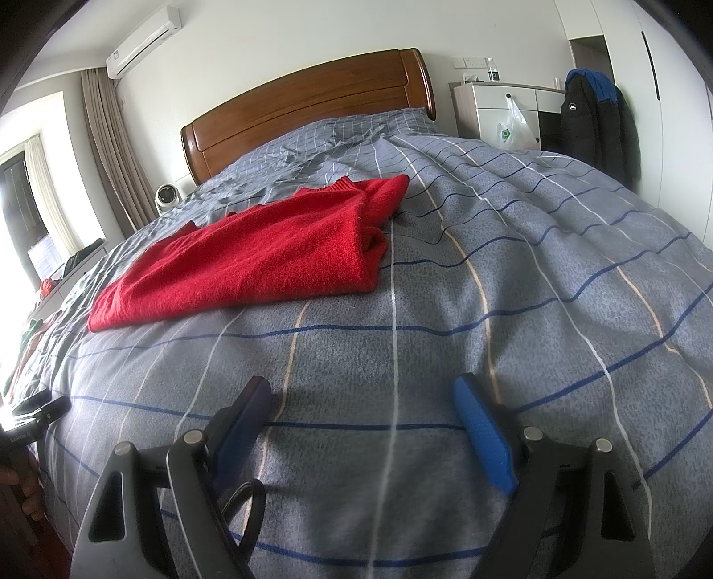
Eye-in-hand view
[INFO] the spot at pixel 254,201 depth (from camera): 41.1 centimetres.
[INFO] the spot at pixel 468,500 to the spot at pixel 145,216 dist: 269.5 centimetres.
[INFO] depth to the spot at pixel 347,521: 6.2 centimetres.
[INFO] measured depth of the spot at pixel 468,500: 6.0 centimetres.
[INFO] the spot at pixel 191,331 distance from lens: 15.1 centimetres.
